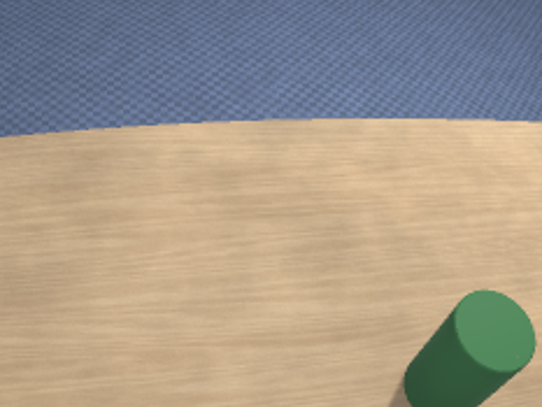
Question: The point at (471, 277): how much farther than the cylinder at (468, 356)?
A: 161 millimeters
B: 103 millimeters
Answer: B

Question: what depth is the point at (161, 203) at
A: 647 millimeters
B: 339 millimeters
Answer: B

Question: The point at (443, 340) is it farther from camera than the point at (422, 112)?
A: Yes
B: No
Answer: B

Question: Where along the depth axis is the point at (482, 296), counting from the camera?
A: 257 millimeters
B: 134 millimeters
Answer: A

